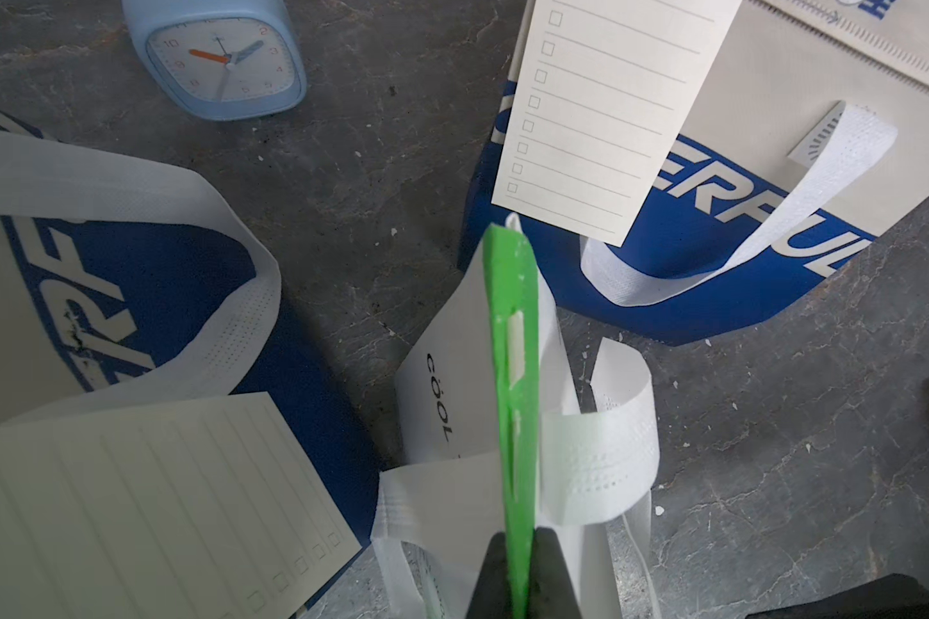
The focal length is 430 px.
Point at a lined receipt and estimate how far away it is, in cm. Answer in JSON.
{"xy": [633, 13], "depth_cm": 15.3}
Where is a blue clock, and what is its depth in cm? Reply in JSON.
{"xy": [214, 42], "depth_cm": 28.2}
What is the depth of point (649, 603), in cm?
33.3
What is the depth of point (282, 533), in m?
0.140
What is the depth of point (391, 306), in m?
0.337
